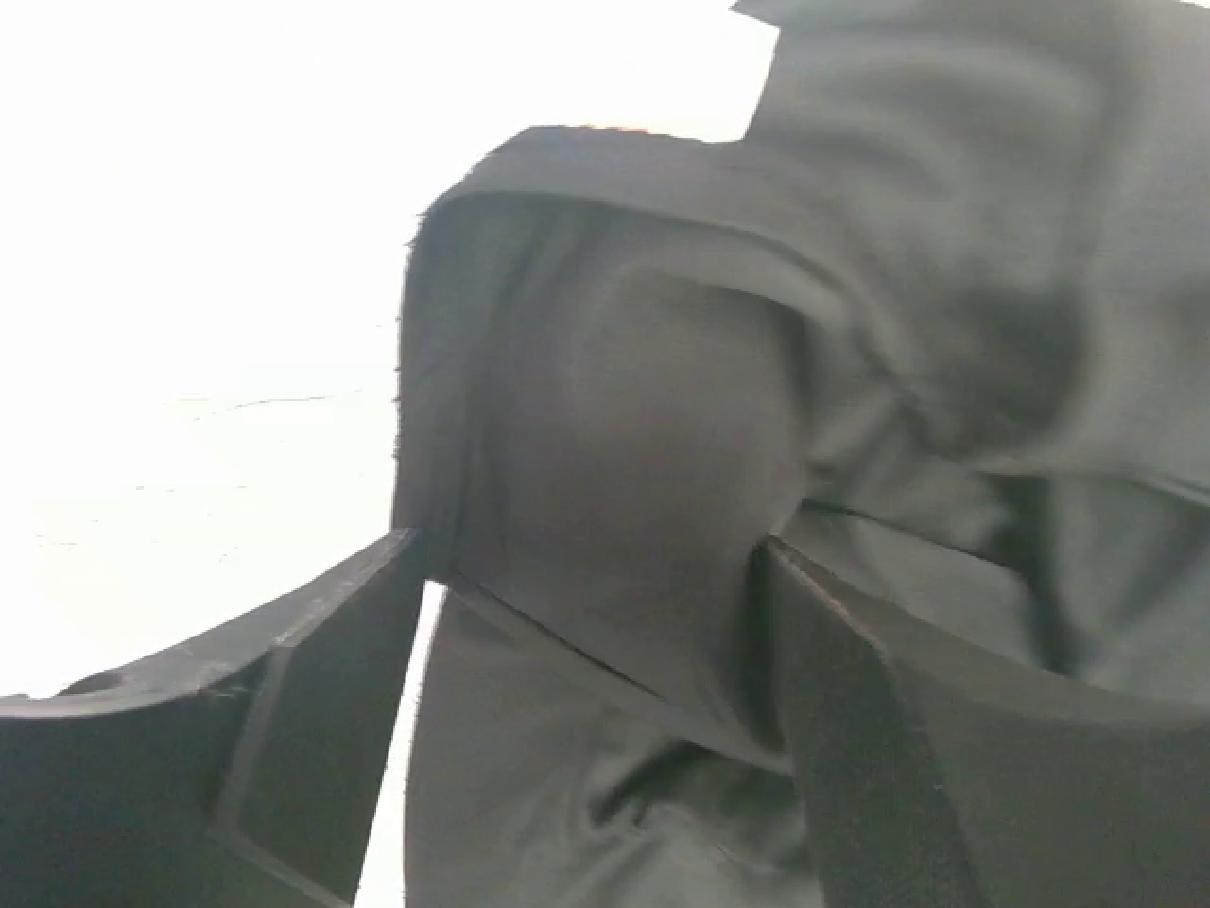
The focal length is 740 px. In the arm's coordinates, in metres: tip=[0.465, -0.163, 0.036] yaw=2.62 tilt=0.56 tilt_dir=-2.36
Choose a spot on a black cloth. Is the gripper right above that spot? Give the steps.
Black cloth: pixel (643, 379)
Going straight down, the gripper lands at: (580, 543)
Error right in the picture ≈ 0.011 m
Error up in the picture ≈ 0.034 m
Picture right, in the arm's axes = (cos(yaw), sin(yaw)) = (cos(2.62), sin(2.62)) = (-0.867, 0.498)
Picture up, in the arm's axes = (-sin(yaw), cos(yaw)) = (-0.498, -0.867)
Move = error right * picture right + error up * picture up = 0.011 * (-0.867, 0.498) + 0.034 * (-0.498, -0.867) = (-0.026, -0.024) m
Goal = tip + move = (0.465, -0.163) + (-0.026, -0.024) = (0.439, -0.187) m
Length of the move = sqrt((-0.026)^2 + (-0.024)^2) = 0.035 m
Lined up (within 0.02 m)? 0.035 >= 0.02, so no
